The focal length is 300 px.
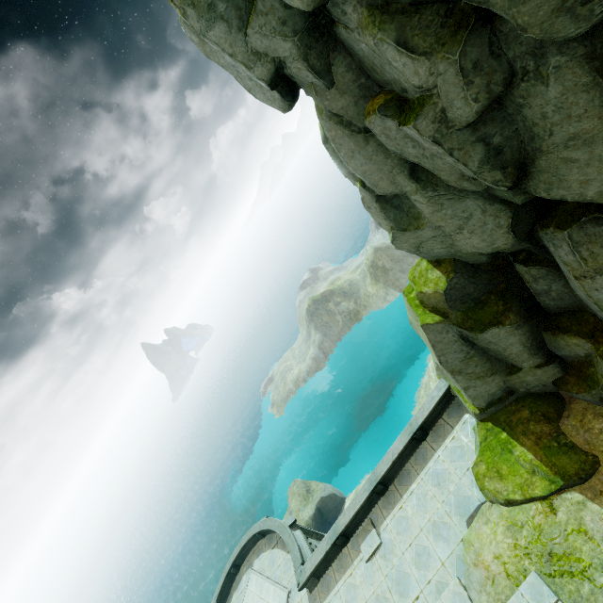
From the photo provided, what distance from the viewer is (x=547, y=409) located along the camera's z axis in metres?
11.6

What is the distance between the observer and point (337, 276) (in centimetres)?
6431

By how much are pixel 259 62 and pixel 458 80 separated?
446 cm

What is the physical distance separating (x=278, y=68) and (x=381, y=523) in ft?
64.6

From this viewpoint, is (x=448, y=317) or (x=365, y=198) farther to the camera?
(x=448, y=317)

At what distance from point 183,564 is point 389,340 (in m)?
81.1

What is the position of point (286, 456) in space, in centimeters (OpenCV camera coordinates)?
(-237, 2511, 4884)

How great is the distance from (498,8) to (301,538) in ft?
83.1

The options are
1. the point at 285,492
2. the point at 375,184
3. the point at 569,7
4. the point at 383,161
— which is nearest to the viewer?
the point at 569,7

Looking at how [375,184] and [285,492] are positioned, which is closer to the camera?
[375,184]

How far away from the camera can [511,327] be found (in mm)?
10875

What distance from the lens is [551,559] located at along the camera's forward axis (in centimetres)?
951

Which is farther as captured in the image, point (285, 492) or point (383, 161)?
point (285, 492)

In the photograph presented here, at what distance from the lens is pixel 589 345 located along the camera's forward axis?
32.8 ft

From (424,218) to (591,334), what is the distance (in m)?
6.77

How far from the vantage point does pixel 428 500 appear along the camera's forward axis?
14.3 m

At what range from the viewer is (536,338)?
438 inches

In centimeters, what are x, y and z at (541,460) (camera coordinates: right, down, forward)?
(855, 566, 1075)

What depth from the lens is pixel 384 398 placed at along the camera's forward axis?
4338 centimetres

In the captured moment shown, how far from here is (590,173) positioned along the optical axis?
5.91 meters

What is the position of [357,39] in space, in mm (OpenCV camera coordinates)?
(1061, -4967, 5707)

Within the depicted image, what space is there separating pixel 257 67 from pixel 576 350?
43.7 feet

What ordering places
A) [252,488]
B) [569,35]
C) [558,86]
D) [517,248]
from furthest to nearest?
1. [252,488]
2. [517,248]
3. [558,86]
4. [569,35]
